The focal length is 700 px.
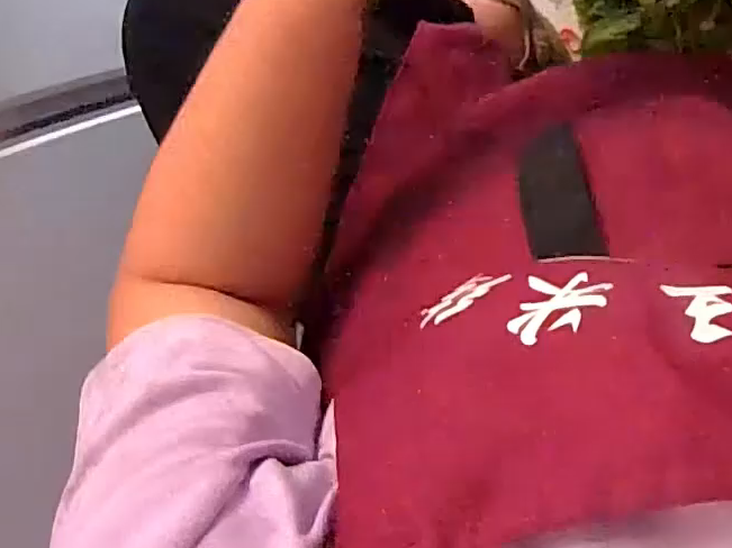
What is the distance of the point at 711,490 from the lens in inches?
5.85

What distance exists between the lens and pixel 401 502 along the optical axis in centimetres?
17.6

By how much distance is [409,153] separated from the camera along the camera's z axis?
416 mm

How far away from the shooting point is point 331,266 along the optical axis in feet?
1.076
